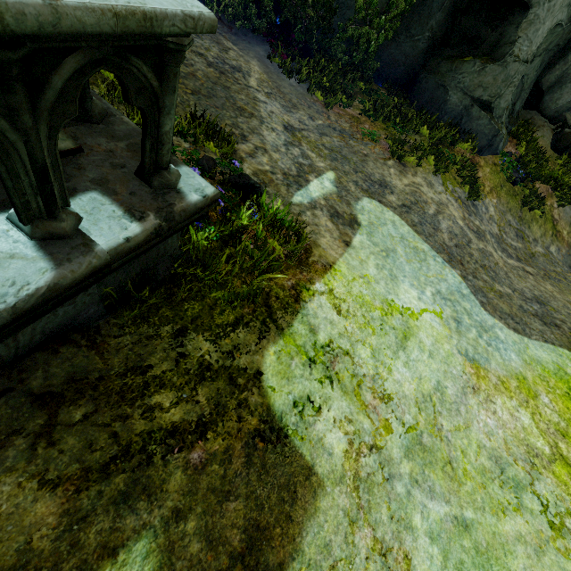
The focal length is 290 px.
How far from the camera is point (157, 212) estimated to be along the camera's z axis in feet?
5.65

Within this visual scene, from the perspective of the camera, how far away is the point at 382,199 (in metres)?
5.96

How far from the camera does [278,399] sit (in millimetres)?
2424

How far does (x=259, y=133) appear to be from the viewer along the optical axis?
17.0 ft

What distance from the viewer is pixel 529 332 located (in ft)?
17.1

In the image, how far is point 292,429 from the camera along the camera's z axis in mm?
2350

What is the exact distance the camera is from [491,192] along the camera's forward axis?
8.59m

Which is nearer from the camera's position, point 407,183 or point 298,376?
point 298,376

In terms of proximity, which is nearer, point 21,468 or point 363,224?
point 21,468

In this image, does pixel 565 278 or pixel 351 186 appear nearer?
pixel 351 186

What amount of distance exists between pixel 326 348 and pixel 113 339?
6.32ft

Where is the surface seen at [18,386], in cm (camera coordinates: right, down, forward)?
(-150, 57, 161)

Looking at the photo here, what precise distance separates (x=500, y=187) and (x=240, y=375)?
33.7 ft

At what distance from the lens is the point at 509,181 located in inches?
348

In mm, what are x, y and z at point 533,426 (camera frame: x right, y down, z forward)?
(3252, 1851, 3736)

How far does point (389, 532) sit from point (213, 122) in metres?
5.18

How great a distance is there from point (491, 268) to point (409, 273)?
2.96 meters

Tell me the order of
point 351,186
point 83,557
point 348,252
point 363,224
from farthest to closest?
point 351,186, point 363,224, point 348,252, point 83,557

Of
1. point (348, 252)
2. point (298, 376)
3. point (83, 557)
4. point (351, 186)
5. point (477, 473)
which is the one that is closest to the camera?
point (83, 557)

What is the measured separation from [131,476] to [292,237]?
9.74ft

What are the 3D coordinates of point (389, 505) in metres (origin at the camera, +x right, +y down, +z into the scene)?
(0.87, 1.84, 2.39)

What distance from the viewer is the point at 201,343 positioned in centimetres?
232

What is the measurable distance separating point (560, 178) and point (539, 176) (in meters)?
0.89
